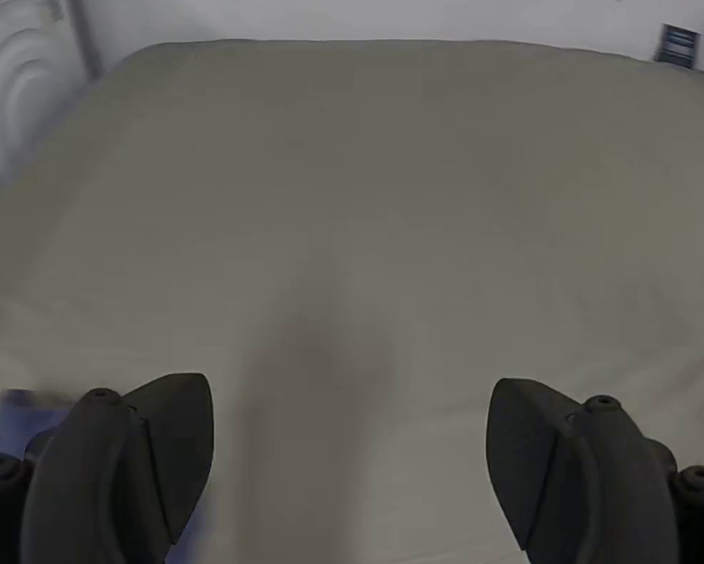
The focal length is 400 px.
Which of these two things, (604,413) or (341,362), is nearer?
(604,413)

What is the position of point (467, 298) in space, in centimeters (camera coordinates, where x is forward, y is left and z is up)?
(37.6, -10.9, -1.7)

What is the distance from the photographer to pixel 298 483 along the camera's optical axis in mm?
277

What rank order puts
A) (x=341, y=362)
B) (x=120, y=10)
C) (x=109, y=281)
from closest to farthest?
1. (x=341, y=362)
2. (x=109, y=281)
3. (x=120, y=10)

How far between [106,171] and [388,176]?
15.92 inches

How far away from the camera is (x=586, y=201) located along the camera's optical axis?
45.9 centimetres

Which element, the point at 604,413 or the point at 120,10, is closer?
the point at 604,413

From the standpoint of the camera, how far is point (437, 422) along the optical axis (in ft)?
0.998

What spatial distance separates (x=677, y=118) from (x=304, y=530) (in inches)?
37.53

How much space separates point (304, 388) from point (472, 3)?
103.3cm

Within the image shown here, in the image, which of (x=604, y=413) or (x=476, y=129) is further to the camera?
(x=476, y=129)

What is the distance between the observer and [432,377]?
0.328 metres

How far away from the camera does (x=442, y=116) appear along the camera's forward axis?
22.90 inches

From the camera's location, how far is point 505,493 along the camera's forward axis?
0.093m

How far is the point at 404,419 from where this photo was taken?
12.09 inches

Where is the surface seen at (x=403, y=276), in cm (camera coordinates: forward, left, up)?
(39.2, -5.0, 0.5)

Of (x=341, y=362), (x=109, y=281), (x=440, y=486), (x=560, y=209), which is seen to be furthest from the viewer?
(x=560, y=209)

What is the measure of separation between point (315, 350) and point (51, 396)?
0.255 m

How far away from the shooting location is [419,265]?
0.400 metres

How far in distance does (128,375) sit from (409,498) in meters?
0.254

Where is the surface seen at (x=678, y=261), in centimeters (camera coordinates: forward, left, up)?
(39.2, -40.0, 0.7)

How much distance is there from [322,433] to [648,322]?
13.22 inches

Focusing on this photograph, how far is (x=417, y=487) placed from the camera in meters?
0.274
